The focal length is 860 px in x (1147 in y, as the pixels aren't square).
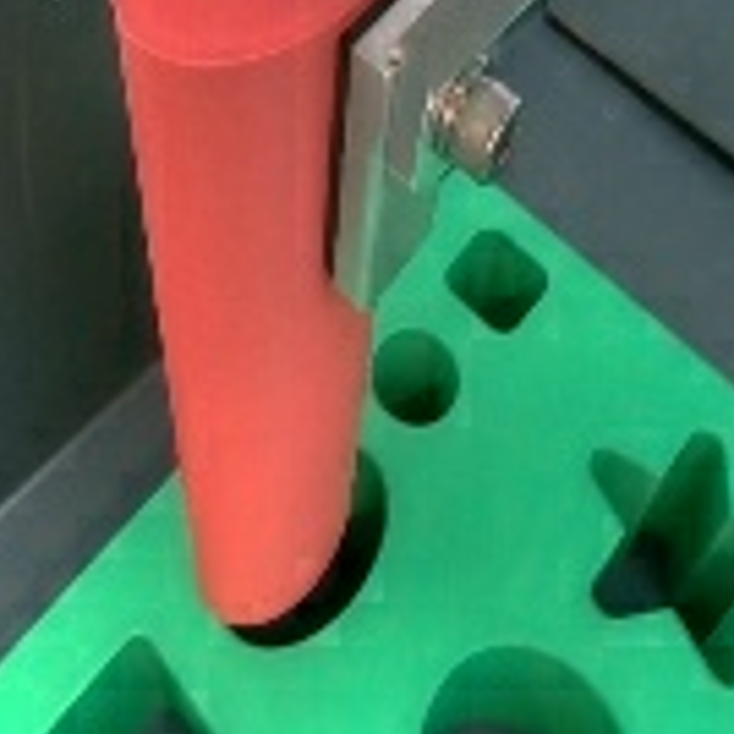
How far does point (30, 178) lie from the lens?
25.4cm

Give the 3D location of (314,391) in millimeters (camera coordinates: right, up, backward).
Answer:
(-10, -3, -154)

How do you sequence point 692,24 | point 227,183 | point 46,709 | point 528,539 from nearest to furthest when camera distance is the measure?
point 227,183
point 46,709
point 528,539
point 692,24

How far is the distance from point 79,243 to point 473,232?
131 millimetres

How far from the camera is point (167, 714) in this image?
0.851 feet

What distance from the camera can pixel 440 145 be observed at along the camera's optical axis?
111 millimetres

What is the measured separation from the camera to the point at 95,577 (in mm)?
228

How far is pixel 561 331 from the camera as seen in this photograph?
0.891ft

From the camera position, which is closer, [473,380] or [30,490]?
[473,380]

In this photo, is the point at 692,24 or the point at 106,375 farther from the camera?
the point at 692,24

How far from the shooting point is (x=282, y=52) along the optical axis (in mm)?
101

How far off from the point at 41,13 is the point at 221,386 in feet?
0.462

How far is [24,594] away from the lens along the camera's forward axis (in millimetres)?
274

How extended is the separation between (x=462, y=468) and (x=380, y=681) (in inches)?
2.09

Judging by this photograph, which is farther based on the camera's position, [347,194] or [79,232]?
[79,232]

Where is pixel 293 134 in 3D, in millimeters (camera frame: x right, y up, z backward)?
(-10, 23, -111)

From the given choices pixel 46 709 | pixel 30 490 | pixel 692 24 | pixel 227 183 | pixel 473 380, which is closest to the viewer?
pixel 227 183

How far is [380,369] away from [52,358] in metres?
0.113

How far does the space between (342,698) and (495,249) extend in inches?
4.97

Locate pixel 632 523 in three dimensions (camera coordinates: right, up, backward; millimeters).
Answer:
(77, -34, -267)

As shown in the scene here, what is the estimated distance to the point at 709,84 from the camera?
0.368 metres

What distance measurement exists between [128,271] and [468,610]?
14.7 cm

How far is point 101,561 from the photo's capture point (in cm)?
23.0
